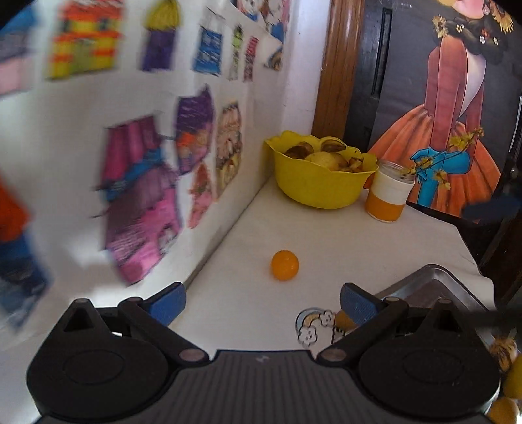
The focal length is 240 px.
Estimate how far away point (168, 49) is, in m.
0.11
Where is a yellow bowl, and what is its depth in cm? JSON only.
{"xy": [313, 186], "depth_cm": 38.3}
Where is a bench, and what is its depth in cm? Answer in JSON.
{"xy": [326, 235], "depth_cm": 37.0}
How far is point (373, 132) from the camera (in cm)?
66.7
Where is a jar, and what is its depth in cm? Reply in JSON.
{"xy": [388, 192], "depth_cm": 39.7}
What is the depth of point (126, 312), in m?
0.07
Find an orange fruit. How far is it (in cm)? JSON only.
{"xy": [284, 265], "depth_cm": 27.1}
